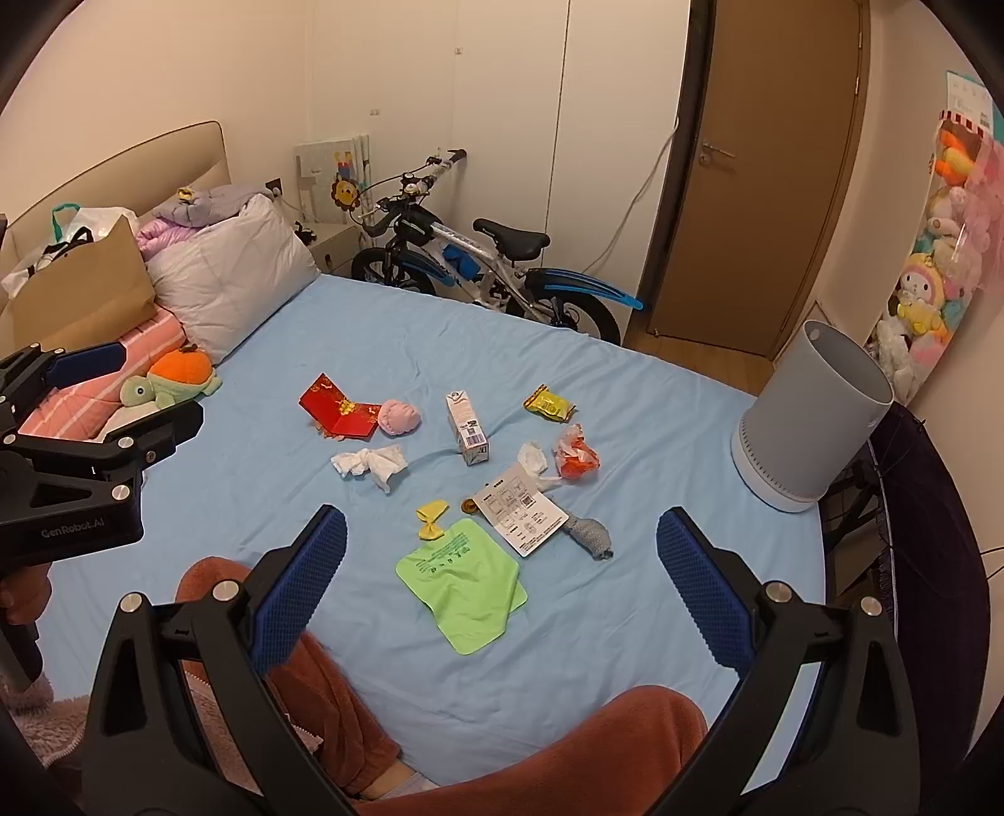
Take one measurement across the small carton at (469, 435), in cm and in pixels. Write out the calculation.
Physical size ≈ 12.9 cm
Opposite edges: (455, 391), (479, 462)
Size in the image = √((479 − 455)² + (462 − 391)²) = 75 px
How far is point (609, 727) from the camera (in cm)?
29.6
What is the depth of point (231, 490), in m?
0.535
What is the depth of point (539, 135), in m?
1.116
